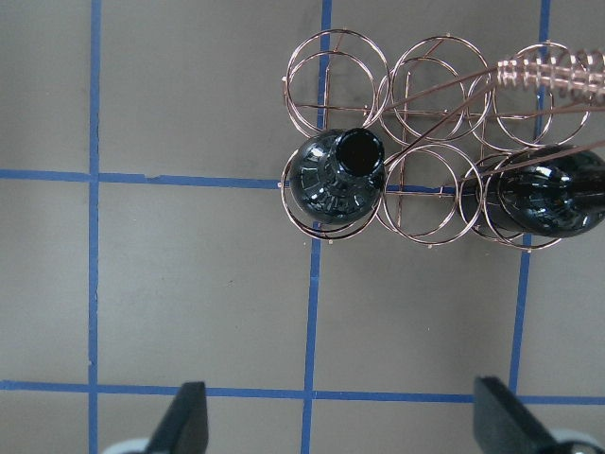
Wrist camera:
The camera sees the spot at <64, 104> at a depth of 46.4 cm.
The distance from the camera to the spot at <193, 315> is 49.0 cm.
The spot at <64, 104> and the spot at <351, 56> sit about 30.7 cm from each other.
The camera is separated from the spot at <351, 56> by 44.8 cm.
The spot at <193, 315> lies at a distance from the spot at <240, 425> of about 14.0 cm.
